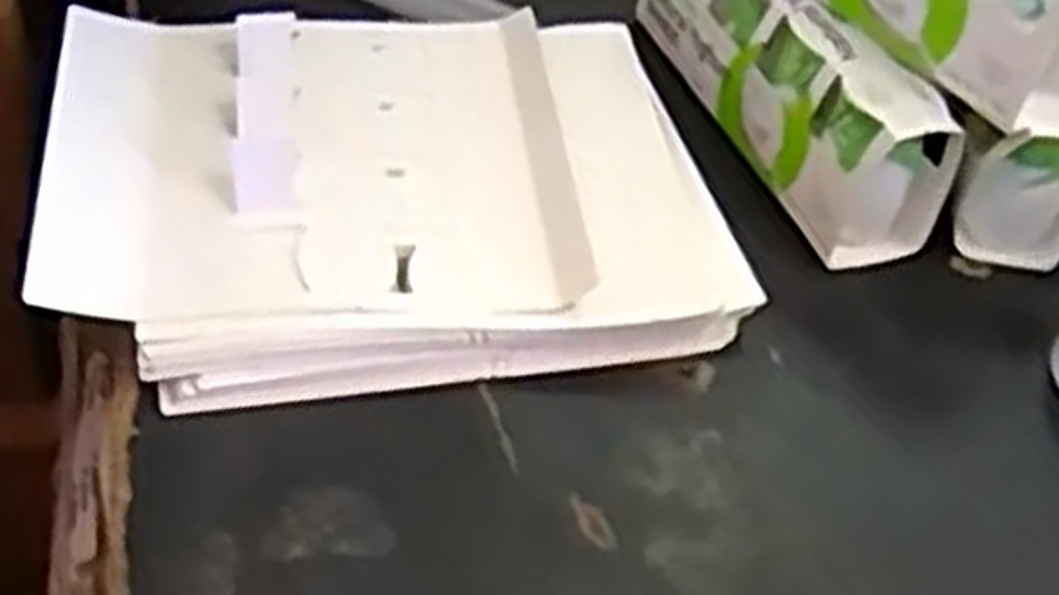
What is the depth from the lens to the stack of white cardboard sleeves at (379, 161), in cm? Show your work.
Opposite edges: (24, 293), (766, 293)
Real size across the line of sight ≈ 44.5 cm
Size in the image = 766 - 24 = 742 px
Focal length ≈ 1410 px
Distance from the camera = focal length · real size / size in the image = 1410 · 44.5 / 742 = 84.6 cm
